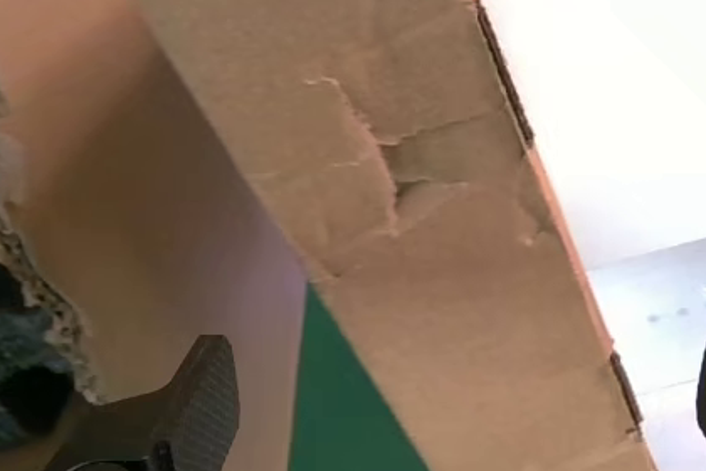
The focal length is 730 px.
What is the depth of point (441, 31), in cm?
12.8
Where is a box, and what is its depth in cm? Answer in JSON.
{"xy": [311, 9], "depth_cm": 12.4}
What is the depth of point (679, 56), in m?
0.380
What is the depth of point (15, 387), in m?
0.431
